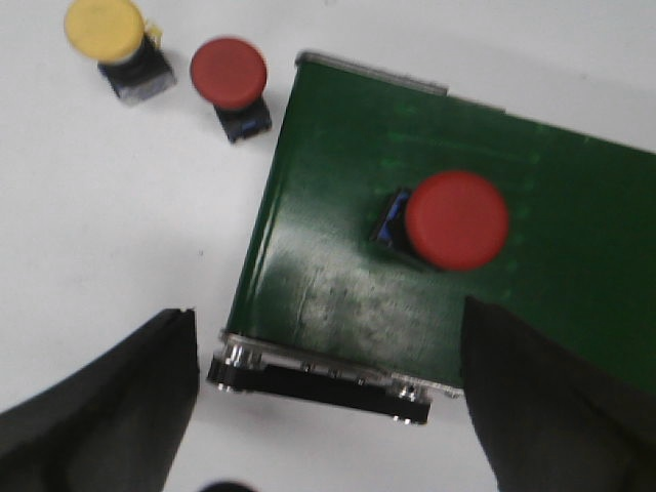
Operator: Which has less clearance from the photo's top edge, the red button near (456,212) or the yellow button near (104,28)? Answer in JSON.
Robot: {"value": "the yellow button"}
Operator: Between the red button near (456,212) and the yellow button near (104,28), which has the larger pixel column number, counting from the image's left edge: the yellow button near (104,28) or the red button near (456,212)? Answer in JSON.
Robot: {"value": "the red button"}
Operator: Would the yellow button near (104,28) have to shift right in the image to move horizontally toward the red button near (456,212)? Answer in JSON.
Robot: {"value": "yes"}
